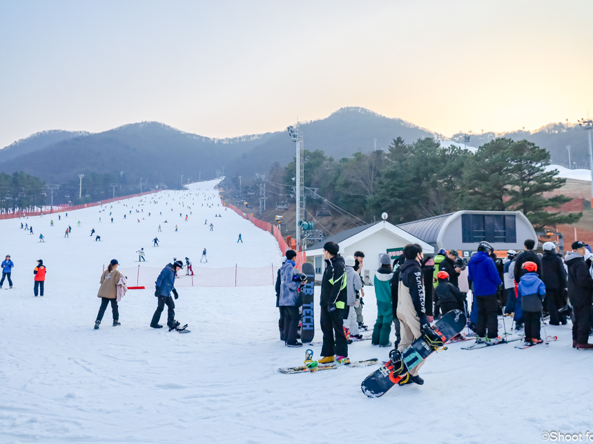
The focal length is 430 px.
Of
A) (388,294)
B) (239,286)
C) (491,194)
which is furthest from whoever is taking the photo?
(491,194)

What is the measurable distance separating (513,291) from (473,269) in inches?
98.4

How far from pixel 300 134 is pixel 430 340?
1148 inches

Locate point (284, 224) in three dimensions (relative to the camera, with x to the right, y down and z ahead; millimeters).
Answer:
(-1936, 383, 68486)

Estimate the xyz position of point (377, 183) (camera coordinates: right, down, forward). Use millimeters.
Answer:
(10472, -5044, 55008)

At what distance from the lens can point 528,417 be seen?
4.08m

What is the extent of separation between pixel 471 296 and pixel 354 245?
1000 centimetres

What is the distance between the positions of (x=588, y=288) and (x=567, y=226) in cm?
3995

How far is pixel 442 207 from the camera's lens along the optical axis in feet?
153

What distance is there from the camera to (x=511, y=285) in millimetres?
8838

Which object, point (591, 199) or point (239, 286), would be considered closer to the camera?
point (239, 286)

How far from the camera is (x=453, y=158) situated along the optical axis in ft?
166

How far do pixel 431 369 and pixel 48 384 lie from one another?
5218mm

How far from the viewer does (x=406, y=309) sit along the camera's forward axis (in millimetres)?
5170

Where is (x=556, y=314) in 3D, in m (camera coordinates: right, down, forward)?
(5.02, 1.78, 8.09)

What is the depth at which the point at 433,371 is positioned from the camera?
5750mm

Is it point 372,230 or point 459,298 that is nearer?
point 459,298

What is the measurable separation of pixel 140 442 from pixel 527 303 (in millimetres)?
5706

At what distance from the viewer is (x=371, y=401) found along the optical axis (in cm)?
474

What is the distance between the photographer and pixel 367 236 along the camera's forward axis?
2387 cm

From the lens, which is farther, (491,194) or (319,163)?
(319,163)

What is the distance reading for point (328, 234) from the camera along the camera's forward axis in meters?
60.4

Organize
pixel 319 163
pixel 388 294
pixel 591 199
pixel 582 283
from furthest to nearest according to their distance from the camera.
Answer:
1. pixel 319 163
2. pixel 591 199
3. pixel 388 294
4. pixel 582 283
